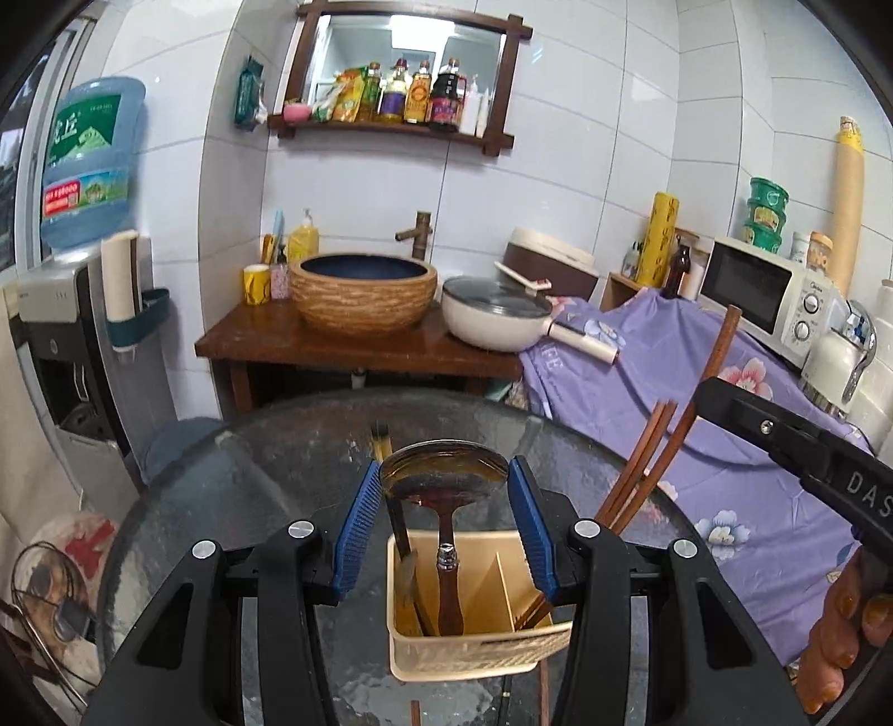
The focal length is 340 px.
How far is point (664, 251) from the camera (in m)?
0.964
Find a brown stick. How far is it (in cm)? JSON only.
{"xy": [726, 334], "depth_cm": 11.1}
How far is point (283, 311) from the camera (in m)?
0.874
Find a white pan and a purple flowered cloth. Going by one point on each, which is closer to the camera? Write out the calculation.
White pan: pixel (488, 313), depth: about 74.4 cm
Purple flowered cloth: pixel (726, 482), depth: about 53.3 cm
Compare the depths: 53.3 < 74.4
Closer: purple flowered cloth
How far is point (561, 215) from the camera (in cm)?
107.0
